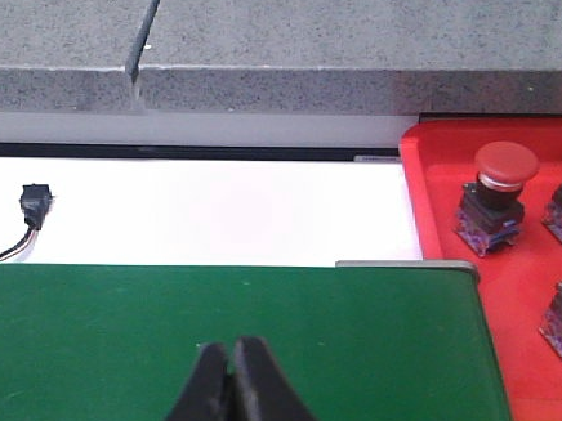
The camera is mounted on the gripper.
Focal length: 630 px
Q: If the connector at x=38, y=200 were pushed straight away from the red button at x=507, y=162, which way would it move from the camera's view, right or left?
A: Left.
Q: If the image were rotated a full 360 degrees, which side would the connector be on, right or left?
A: Left.
